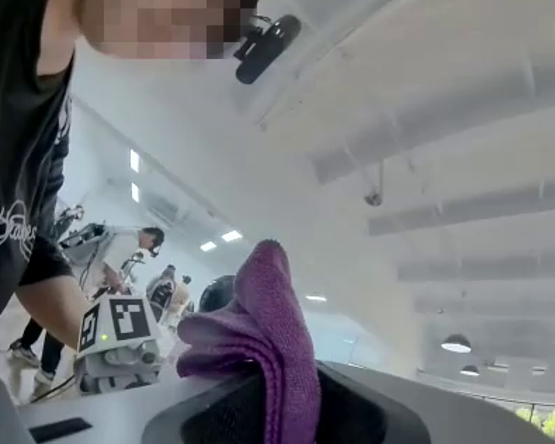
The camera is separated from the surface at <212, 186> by 263 cm.
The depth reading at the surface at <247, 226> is 283 cm.
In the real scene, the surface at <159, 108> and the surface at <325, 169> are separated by 246 cm, point to point.
